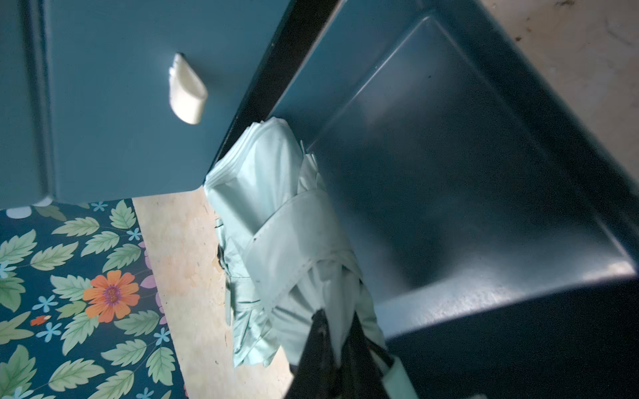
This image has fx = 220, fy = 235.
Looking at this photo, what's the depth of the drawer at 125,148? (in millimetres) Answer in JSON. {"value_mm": 115}
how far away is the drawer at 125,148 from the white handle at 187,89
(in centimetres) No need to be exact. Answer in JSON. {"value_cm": 6}
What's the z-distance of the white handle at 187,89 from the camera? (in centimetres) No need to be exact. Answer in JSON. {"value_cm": 9}
